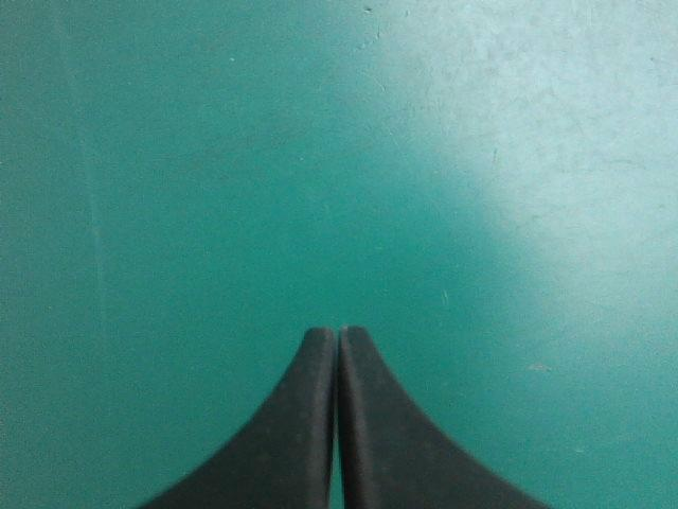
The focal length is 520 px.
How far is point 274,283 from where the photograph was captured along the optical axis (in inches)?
10.13

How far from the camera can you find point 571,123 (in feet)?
0.717

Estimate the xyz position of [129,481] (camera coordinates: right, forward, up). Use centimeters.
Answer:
(-11.0, 28.5, -13.7)

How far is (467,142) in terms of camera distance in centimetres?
22.3

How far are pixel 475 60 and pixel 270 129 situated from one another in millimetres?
97

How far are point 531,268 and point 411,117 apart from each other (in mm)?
84

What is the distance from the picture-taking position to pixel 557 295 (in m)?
0.226

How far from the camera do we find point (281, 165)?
0.251 m

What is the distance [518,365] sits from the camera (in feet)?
0.761

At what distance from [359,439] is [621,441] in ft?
0.655

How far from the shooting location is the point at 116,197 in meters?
0.274

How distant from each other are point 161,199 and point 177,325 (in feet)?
0.213

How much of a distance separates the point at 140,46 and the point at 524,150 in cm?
19.1

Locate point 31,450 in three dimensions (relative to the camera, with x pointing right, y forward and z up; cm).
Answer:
(-16.9, 29.6, -12.4)

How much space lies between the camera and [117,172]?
0.273m

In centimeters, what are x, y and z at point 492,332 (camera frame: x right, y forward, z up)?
(7.0, 23.4, -4.6)

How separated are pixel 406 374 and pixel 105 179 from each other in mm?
182

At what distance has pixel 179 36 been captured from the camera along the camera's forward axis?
0.847 ft
